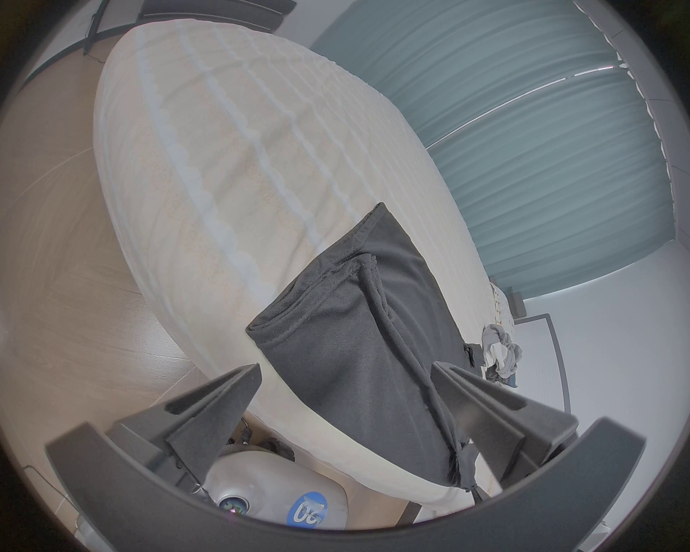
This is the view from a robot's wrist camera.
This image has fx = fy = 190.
Operator: How far does the spot at (486, 353) sit from the spot at (177, 244)? In m, please. No need to be exact.
Robot: 0.84 m
Operator: how much farther is the spot at (486, 353) compared to the spot at (452, 332)
In m, please. No need to be exact.
Robot: 0.20 m
Operator: Farther one, the spot at (293, 150) or the spot at (271, 263)?
Robot: the spot at (293, 150)
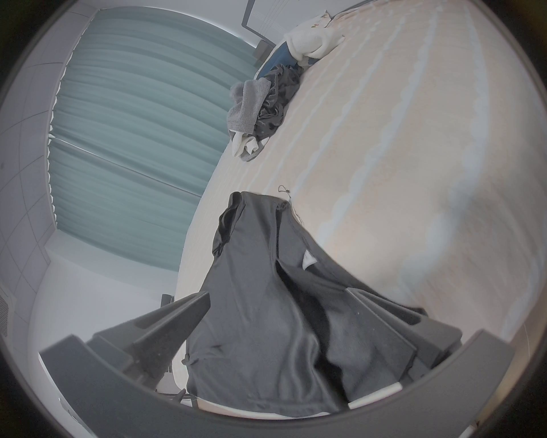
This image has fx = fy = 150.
Operator: How far does the spot at (363, 199) sit from the spot at (335, 206)? In m, please. No need to be exact.
Robot: 0.03 m
Operator: how much farther is the spot at (228, 87) compared to the spot at (358, 325)
In m, please. No need to be exact.
Robot: 1.05 m
Operator: Farther one, the spot at (198, 200) or the spot at (335, 206)?
Robot: the spot at (198, 200)
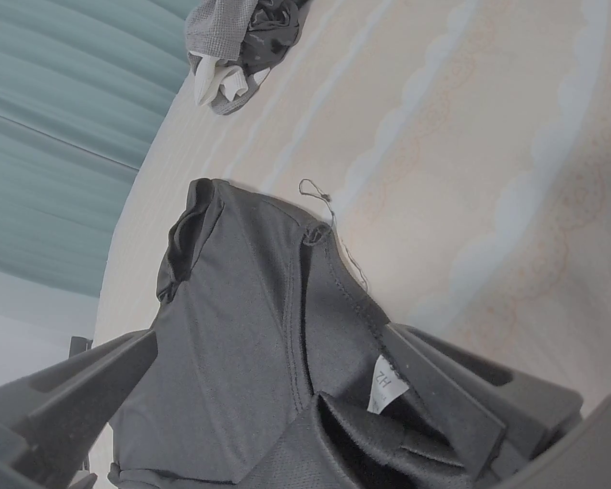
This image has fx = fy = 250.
Operator: How far does the spot at (451, 214) sit from the spot at (191, 391)? In m, please. No need to be exact.
Robot: 0.24 m
Operator: how much farther is the spot at (196, 143) compared to the spot at (442, 186)
In m, please. No need to be exact.
Robot: 0.28 m
Operator: Farther one, the spot at (173, 206) or the spot at (219, 255)?
Robot: the spot at (173, 206)
